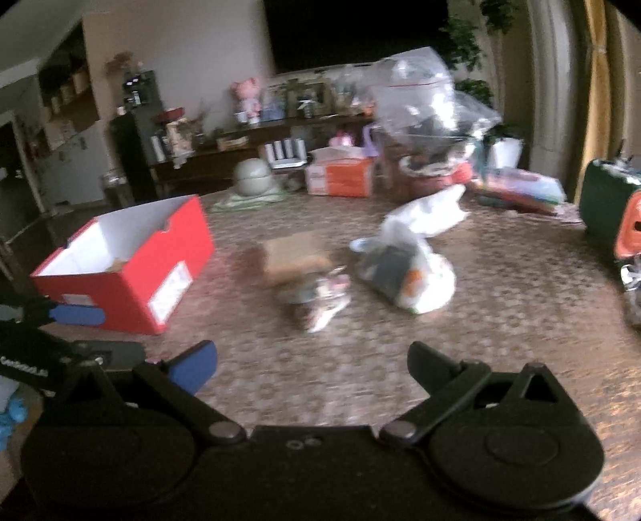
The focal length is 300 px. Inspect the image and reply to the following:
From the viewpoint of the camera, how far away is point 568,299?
11.37 inches

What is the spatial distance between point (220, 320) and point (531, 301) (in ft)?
1.300

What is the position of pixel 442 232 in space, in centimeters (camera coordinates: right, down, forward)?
(20.8, -6.7, 45.3)

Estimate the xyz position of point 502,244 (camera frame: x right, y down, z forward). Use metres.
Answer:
(0.298, -0.046, 0.406)

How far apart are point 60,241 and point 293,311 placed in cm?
336.1

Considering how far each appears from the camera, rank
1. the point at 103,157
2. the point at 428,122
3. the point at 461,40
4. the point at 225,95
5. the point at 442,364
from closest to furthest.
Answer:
the point at 442,364, the point at 428,122, the point at 461,40, the point at 225,95, the point at 103,157

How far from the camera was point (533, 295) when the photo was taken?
0.310 m

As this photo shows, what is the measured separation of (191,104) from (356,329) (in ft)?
8.730

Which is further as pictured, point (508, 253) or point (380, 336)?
point (508, 253)

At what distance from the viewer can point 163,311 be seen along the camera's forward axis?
360mm

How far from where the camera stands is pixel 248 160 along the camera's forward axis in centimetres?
64.5

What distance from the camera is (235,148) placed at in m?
1.973

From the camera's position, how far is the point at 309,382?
27.4cm

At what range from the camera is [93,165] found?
8.356ft

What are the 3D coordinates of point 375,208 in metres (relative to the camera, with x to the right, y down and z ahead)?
(0.115, -0.123, 0.552)

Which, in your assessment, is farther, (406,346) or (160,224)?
(160,224)

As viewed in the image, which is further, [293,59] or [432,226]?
[293,59]

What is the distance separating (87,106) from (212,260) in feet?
11.432

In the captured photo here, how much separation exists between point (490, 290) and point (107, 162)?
11.223 ft

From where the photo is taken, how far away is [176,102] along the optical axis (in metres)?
2.188

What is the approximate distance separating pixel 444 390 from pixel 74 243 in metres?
0.632

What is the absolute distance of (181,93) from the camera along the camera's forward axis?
2.125 meters

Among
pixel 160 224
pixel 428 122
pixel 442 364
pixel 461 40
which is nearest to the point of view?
pixel 442 364
